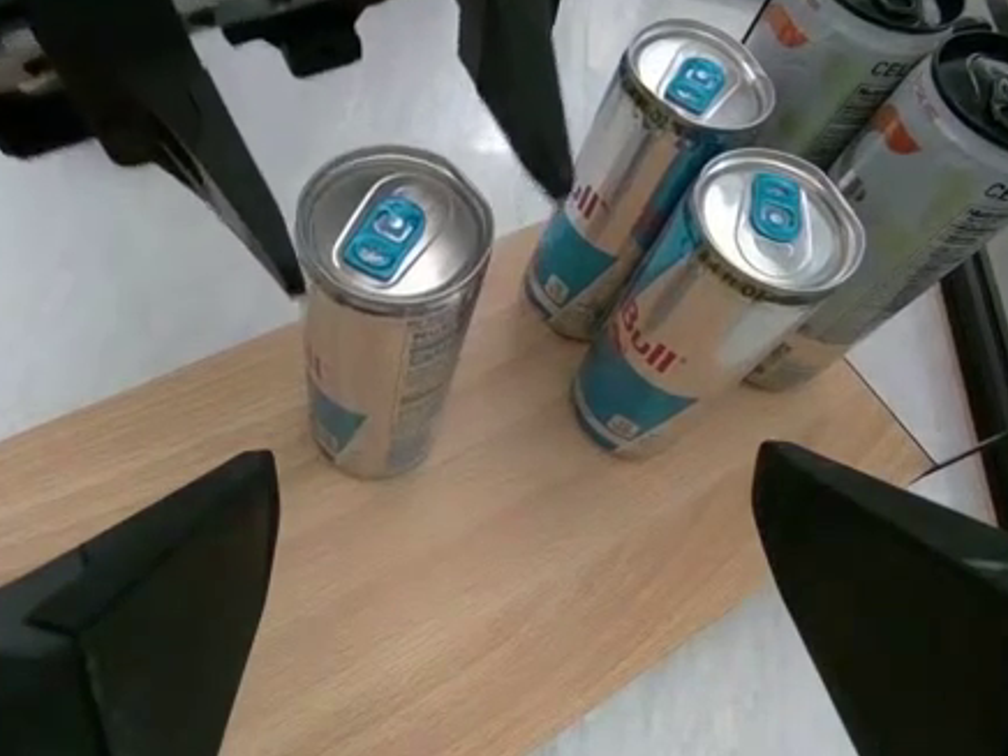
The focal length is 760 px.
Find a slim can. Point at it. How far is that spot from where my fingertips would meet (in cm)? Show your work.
Where the fingertips would meet: pixel (515, 498), depth ≈ 10.9 cm
Slim can: pixel (757, 250), depth ≈ 21.5 cm
Ahead = object depth − fingertip depth = 21.5 − 10.9 = 10.6 cm
Right of the fingertips ≈ 7.9 cm
Down from the fingertips ≈ -5.3 cm
Distance = √(ahead² + right² + down²) = √(10.6² + 7.9² + (-5.3)²) = 14.2 cm
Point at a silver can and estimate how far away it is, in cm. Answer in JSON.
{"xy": [858, 12], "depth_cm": 24.5}
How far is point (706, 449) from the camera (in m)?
0.326
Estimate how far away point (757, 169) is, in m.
0.228
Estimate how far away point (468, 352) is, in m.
0.332
